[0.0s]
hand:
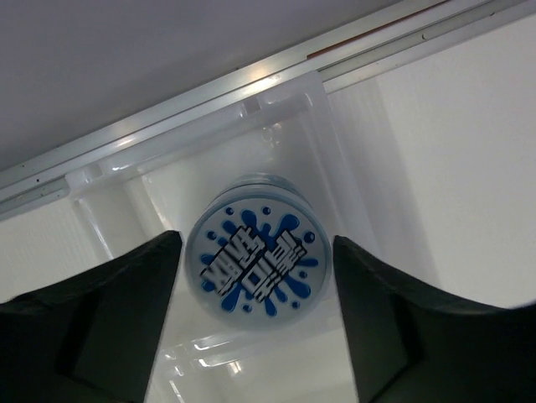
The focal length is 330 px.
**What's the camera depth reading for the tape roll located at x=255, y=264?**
15.5 cm

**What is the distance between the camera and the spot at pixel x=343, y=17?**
23.6 cm

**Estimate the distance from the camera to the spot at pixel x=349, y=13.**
23.3 cm

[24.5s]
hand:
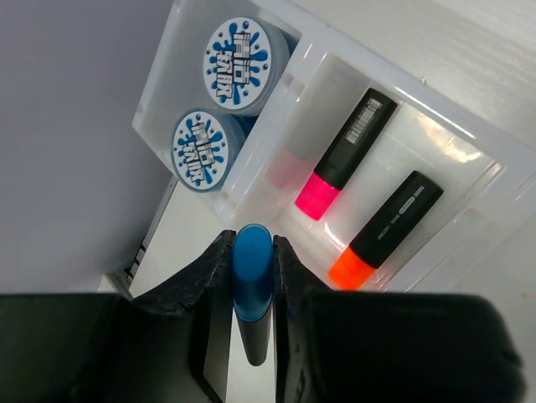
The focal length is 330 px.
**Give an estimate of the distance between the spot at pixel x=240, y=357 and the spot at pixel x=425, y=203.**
25.7 cm

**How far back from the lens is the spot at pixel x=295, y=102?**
19.0 cm

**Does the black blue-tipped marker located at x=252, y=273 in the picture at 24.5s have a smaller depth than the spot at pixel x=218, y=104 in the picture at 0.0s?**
yes

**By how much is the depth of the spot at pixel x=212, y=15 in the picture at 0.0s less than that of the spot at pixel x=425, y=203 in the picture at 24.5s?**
3.0 cm

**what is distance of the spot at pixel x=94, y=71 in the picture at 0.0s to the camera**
19.3 cm

